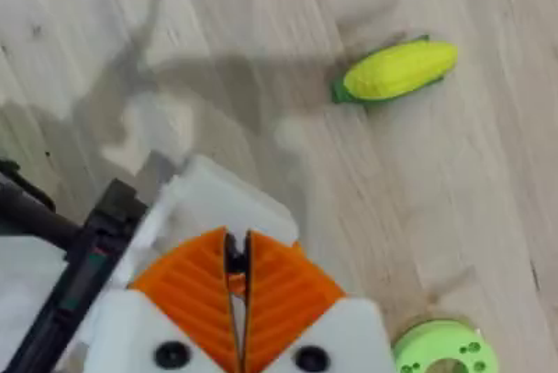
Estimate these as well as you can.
> The vegetable length? A rough figure will do.
9 cm
> I'm curious how wide the vegetable is. A rough figure will do.
4 cm
> Along the viewing direction, how far away is the vegetable? A rough figure will do.
35 cm
